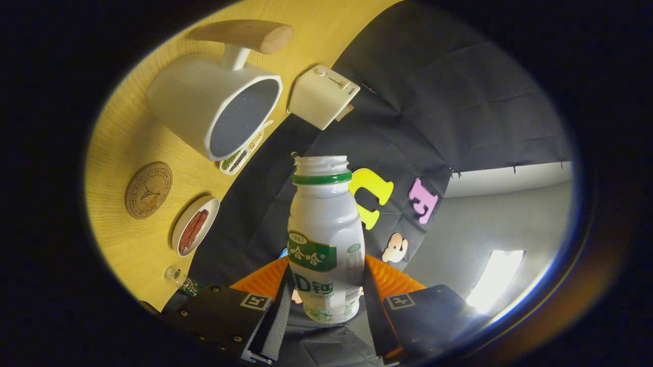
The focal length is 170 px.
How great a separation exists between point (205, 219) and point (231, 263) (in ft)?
0.922

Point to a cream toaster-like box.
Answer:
(322, 97)

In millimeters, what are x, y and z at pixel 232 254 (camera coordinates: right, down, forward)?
(-347, 262, 483)

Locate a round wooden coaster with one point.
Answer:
(149, 189)

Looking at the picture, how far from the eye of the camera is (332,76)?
1.131 ft

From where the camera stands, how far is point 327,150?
2.127 feet

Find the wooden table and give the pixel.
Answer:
[127,132]

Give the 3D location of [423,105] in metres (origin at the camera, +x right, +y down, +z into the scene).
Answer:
(0.466, -0.482, 0.638)

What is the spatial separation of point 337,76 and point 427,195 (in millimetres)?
850

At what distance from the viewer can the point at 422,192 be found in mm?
849

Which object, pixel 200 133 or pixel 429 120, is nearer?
pixel 200 133

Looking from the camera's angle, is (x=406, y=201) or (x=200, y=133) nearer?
(x=200, y=133)

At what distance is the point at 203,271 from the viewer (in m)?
0.416

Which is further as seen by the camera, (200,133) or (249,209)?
(249,209)

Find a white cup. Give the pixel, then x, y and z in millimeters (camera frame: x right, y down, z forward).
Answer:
(217, 109), at (-55, -45, 59)

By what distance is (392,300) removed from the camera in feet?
0.208

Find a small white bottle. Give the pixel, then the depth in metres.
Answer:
[325, 239], 0.087 metres

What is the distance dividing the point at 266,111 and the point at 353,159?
0.591 meters

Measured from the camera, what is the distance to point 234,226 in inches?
19.56

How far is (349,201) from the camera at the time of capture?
0.097 m

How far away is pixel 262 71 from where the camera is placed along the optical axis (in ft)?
0.236

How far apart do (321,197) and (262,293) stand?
7.7 centimetres
